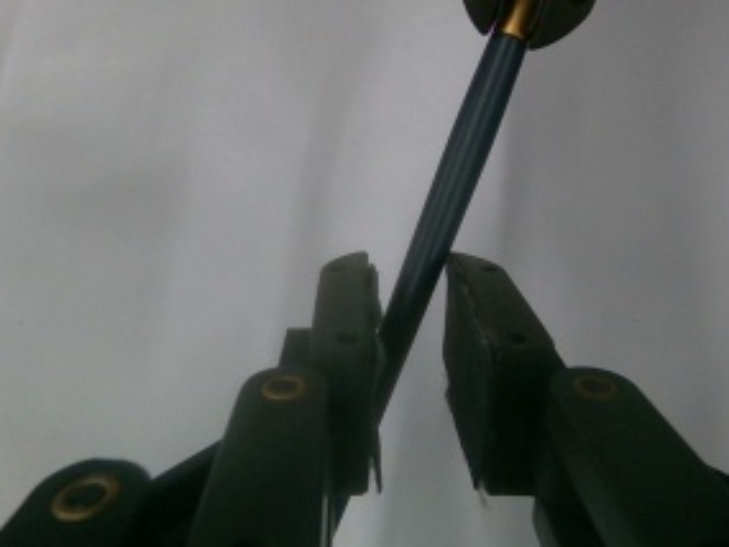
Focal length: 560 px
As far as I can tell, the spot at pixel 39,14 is 7.7 inches from the camera.
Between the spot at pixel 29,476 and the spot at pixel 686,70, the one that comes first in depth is the spot at pixel 29,476.
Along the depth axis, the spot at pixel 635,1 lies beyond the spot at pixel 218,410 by 1.2 inches.
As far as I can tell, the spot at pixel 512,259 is 6.5 inches from the camera.
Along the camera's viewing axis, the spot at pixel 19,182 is 7.0 inches out.
